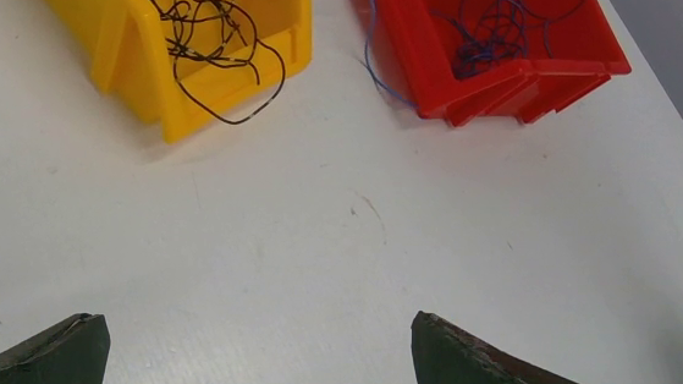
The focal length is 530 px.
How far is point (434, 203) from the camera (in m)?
0.37
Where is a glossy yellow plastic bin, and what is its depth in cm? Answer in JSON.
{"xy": [98, 1], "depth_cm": 25.5}
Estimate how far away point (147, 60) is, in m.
0.25
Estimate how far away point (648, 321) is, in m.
0.43
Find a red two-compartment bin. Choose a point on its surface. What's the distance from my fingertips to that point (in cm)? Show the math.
Where the fingertips would meet: pixel (257, 328), depth: about 14.9 cm
Red two-compartment bin: pixel (545, 96), depth: about 41.5 cm
Forward = object depth - fingertip depth = 41.5 - 14.9 = 26.6 cm
Right of the fingertips: about 22.5 cm
Down from the fingertips: about -14.9 cm
Straight-line distance = sqrt(forward^2 + right^2 + down^2) = sqrt(26.6^2 + 22.5^2 + (-14.9)^2) = 37.9 cm
